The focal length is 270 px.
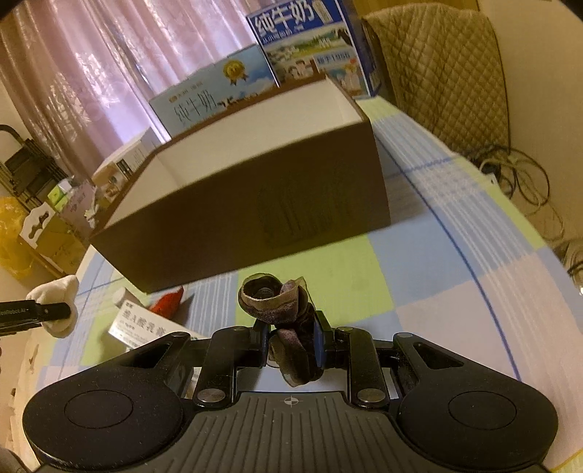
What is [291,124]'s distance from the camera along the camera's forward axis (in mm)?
420

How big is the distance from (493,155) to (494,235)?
71.8 centimetres

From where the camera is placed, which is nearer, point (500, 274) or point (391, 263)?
point (500, 274)

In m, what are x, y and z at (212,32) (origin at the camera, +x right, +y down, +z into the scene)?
(-0.419, -1.169, 1.062)

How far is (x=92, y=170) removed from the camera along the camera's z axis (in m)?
1.49

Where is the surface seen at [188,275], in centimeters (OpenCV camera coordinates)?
(-12.6, 2.9, 32.0)

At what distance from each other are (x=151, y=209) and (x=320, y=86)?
31.2 centimetres

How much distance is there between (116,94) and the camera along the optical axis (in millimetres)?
1179

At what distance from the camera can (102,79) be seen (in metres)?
1.09

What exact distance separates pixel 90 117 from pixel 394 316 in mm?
1938

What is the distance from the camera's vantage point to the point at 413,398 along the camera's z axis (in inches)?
2.10

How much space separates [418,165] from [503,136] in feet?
2.16

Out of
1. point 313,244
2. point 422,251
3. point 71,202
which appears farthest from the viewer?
point 71,202

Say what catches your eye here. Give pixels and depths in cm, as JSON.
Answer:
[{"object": "rolled brown-and-purple sock", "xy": [280, 320], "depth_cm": 11.7}]

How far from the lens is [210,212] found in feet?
0.82

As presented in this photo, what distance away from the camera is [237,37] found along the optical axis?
1.09 m

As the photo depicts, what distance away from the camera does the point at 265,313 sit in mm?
116

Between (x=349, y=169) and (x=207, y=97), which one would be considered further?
(x=207, y=97)
